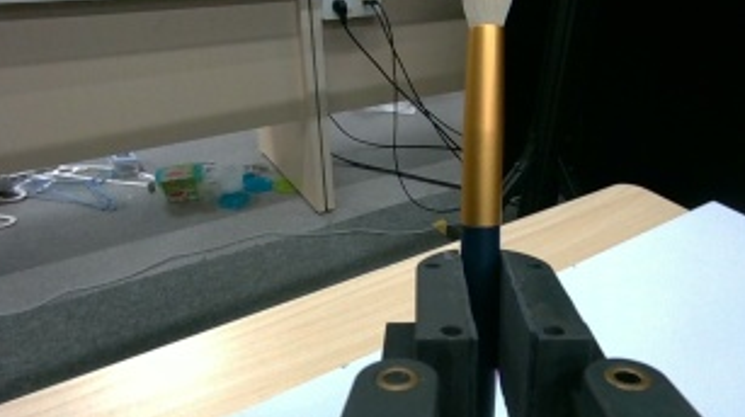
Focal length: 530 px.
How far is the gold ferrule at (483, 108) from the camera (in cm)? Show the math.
True size ≈ 3.4 cm
Edges: (481, 226), (486, 25)
Size in the image = √((486 − 481)² + (226 − 25)²) = 201 px
Distance from the camera = focal length × true size / size in the image = 530 × 3.4 / 201 = 9.0 cm
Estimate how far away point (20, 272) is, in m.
1.461
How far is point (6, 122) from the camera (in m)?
1.156
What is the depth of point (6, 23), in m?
1.063
